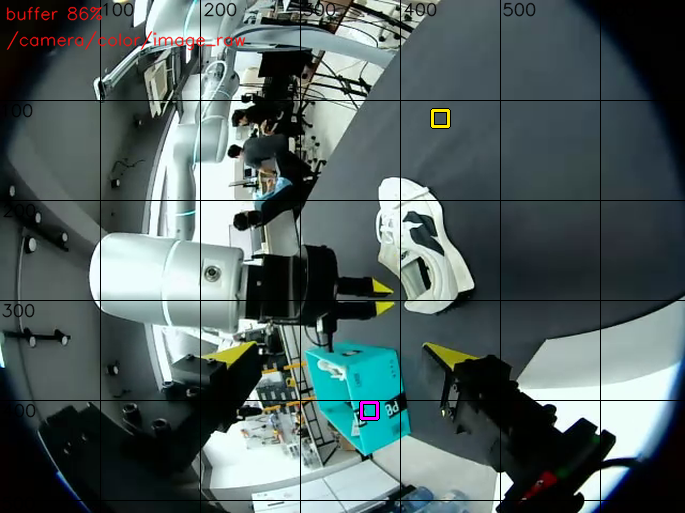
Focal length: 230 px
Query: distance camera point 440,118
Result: Around 33.4 cm.
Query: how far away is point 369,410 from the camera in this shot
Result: Around 48.2 cm.
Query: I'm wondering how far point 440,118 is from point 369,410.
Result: Around 67.9 cm.
